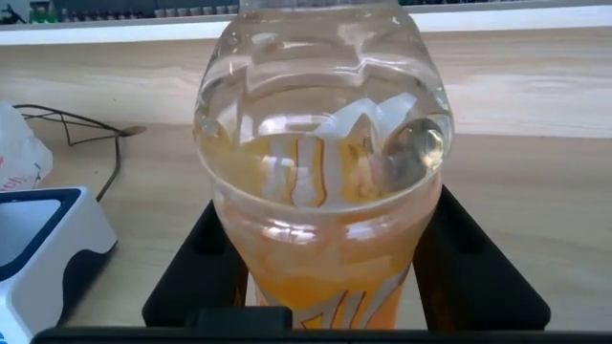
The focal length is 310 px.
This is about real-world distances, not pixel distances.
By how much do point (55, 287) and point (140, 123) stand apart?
423 mm

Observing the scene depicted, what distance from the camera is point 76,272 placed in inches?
9.52

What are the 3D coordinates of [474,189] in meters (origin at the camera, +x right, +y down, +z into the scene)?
(0.172, 0.018, 0.317)

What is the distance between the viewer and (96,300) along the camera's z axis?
24.1cm

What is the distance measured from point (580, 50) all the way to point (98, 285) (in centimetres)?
53.8

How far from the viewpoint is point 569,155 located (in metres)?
0.359

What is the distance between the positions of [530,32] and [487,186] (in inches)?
7.43

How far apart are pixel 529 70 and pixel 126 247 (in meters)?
0.481

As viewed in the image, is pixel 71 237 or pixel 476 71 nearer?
pixel 71 237

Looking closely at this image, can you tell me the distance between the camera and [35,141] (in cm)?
42.2

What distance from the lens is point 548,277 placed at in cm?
22.1

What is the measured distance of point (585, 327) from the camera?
191 millimetres

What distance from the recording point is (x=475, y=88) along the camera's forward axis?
0.397 metres

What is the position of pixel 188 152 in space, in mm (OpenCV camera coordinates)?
(-171, -29, 461)

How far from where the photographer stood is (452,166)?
35.8 centimetres

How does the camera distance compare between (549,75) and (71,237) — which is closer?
(71,237)

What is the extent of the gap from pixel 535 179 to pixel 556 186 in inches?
0.73

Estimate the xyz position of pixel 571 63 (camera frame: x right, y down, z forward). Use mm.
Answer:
(305, -125, 357)

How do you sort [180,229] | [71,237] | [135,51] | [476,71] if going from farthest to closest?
1. [135,51]
2. [476,71]
3. [180,229]
4. [71,237]

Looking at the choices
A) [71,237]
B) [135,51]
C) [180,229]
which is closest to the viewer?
[71,237]

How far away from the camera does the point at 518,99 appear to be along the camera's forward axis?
1.282 feet

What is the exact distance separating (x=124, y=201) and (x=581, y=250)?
439 mm
